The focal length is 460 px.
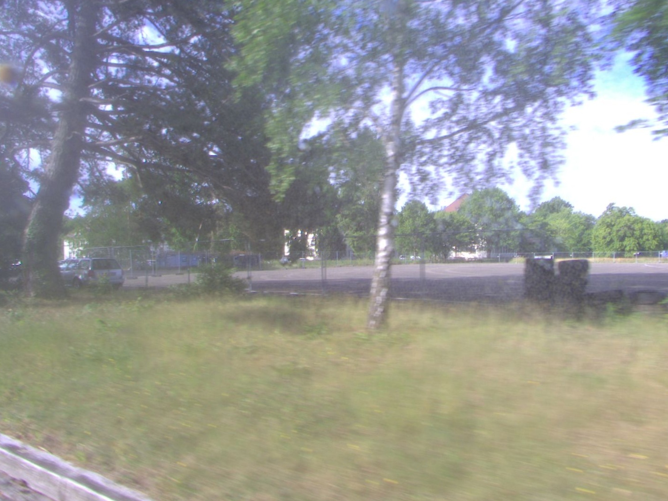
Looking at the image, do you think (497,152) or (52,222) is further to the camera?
(52,222)

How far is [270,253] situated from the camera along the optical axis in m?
14.0

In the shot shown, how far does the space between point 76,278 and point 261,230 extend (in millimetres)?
10560

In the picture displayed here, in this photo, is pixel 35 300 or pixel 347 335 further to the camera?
pixel 35 300

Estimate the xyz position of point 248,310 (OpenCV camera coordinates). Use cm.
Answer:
(-175, 119, 964)

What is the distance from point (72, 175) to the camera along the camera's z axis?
13671mm

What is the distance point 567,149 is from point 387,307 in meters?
3.54

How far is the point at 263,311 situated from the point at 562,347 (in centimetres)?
588

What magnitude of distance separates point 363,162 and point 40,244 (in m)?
9.72

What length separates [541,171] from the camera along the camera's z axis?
23.6 ft

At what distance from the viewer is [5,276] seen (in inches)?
759

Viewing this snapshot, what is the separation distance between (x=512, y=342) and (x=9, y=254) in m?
19.7

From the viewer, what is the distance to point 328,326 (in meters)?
8.38

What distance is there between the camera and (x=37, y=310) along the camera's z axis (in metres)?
10.0

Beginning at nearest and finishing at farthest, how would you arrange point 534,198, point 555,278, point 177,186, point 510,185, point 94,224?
1. point 534,198
2. point 510,185
3. point 555,278
4. point 177,186
5. point 94,224

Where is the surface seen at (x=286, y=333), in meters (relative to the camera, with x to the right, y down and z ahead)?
(-0.78, 1.33, 7.79)

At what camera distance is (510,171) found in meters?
7.92

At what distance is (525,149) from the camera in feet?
24.2

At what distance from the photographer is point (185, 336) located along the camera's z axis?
686 centimetres

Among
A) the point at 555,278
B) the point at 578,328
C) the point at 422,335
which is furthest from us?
the point at 555,278

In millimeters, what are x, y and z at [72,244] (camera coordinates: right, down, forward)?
(-29463, -663, 53774)

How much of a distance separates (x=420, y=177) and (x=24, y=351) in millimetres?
6556

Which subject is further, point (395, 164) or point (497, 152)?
point (497, 152)
